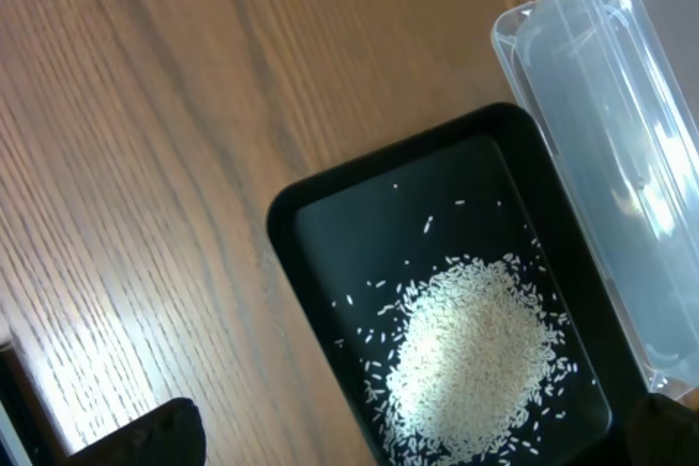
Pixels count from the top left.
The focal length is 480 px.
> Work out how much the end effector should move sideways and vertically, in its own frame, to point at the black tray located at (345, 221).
Shift 44 mm to the left and 46 mm down.
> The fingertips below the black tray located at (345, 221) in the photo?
Yes.
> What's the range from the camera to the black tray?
About 311 mm from the camera.
